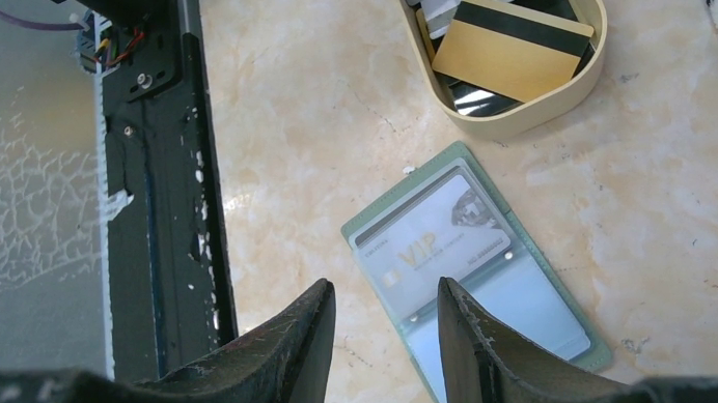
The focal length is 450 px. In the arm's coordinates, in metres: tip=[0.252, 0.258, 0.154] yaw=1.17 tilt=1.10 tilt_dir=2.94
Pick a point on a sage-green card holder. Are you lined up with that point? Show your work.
Sage-green card holder: at (438, 229)
Where the gripper would land if lowered straight down: (472, 300)
Offset right in the picture ~ -0.017 m
Offset up in the picture ~ 0.043 m
Picture right, in the arm's axes = (cos(yaw), sin(yaw)) = (cos(1.17), sin(1.17)) = (0.390, 0.921)
Picture up, in the arm's axes = (-sin(yaw), cos(yaw)) = (-0.921, 0.390)
Move = offset right * picture right + offset up * picture up = -0.017 * (0.390, 0.921) + 0.043 * (-0.921, 0.390) = (-0.046, 0.001) m
Target = tip + move = (0.252, 0.258) + (-0.046, 0.001) = (0.206, 0.259) m
Length of the move = sqrt((-0.046)**2 + 0.001**2) = 0.046 m
Lined up (within 0.02 m)? 0.046 >= 0.02, so no
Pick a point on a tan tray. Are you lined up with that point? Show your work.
Tan tray: at (499, 125)
Where the gripper would land if lowered straight down: (472, 300)
Offset right in the picture ~ 0.025 m
Offset up in the picture ~ 0.097 m
Picture right, in the arm's axes = (cos(yaw), sin(yaw)) = (cos(1.17), sin(1.17)) = (0.390, 0.921)
Picture up, in the arm's axes = (-sin(yaw), cos(yaw)) = (-0.921, 0.390)
Move = offset right * picture right + offset up * picture up = 0.025 * (0.390, 0.921) + 0.097 * (-0.921, 0.390) = (-0.080, 0.061) m
Target = tip + move = (0.252, 0.258) + (-0.080, 0.061) = (0.172, 0.319) m
Length of the move = sqrt((-0.080)**2 + 0.061**2) = 0.101 m
Lined up (within 0.02 m)? 0.101 >= 0.02, so no
